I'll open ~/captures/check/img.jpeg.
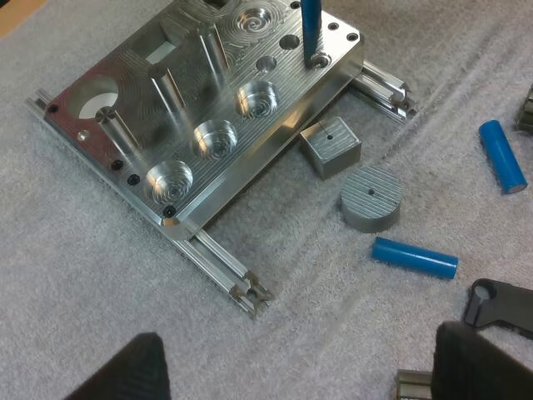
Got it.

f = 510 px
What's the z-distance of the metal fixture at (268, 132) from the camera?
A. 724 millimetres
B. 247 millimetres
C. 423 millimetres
C. 423 millimetres
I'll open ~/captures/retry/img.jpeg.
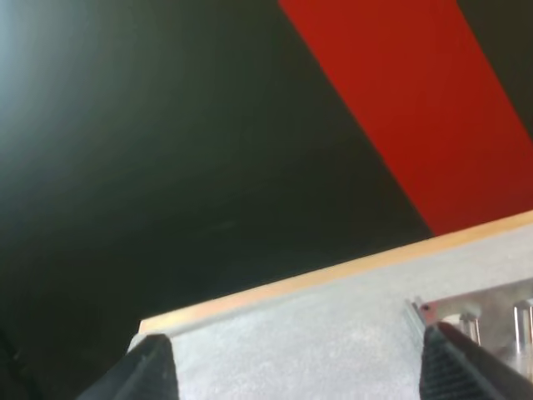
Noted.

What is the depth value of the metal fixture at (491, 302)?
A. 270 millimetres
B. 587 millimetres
B. 587 millimetres
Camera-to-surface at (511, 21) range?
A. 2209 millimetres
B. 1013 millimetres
B. 1013 millimetres
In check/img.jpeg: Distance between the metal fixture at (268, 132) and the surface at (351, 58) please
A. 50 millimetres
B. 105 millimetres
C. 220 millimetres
B. 105 millimetres
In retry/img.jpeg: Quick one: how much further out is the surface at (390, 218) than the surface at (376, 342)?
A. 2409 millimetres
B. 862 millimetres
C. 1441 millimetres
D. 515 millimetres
D. 515 millimetres
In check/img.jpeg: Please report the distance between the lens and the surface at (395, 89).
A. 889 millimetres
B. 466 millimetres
B. 466 millimetres
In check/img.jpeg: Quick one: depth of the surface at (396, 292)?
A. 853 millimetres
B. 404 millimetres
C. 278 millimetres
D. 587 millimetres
B. 404 millimetres
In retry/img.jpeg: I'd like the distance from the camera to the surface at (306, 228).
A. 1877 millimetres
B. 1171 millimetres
B. 1171 millimetres
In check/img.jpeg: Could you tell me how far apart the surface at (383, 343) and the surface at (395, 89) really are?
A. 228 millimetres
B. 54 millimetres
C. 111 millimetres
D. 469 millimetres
A. 228 millimetres
